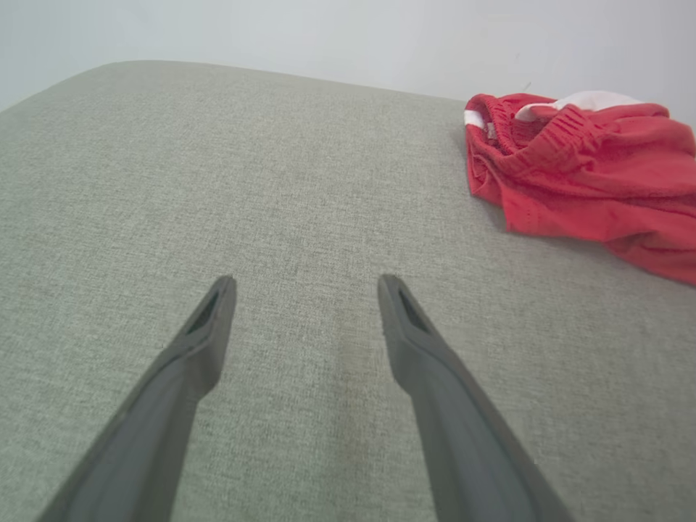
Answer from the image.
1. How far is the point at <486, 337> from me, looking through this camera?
17.0 centimetres
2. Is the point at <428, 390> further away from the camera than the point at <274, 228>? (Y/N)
N
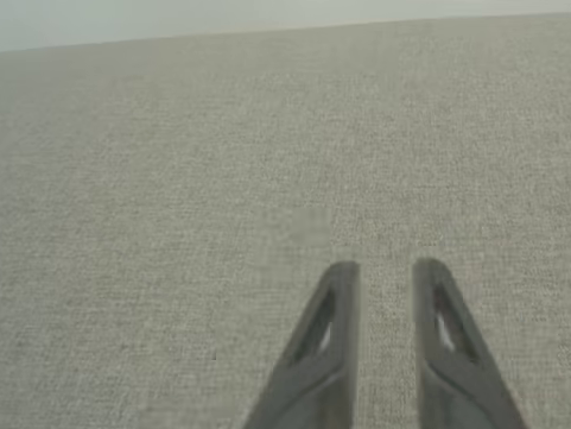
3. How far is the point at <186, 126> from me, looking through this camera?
31.3 centimetres
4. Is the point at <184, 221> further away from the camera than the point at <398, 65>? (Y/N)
N
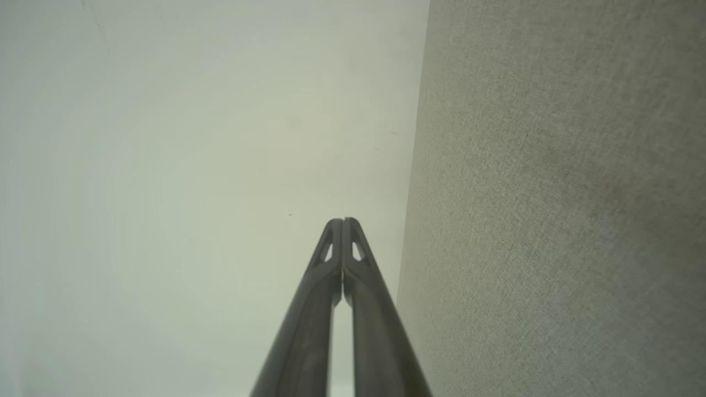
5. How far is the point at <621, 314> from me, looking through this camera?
11.6 centimetres
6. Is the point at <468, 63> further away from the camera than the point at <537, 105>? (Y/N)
Y
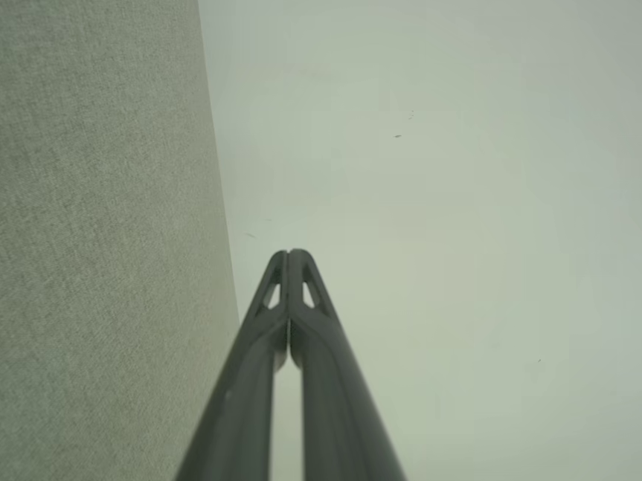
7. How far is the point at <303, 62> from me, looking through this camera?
51.8 centimetres
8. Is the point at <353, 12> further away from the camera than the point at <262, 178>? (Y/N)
N
